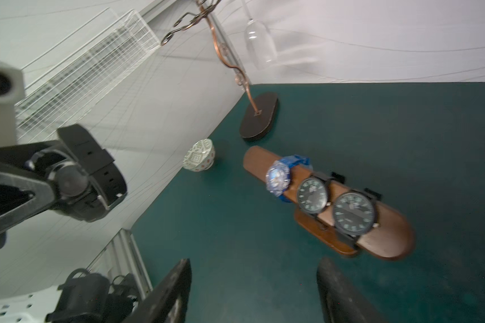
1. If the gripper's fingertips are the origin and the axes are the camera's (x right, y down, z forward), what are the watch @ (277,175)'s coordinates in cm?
(3.5, -3.3, 15.8)
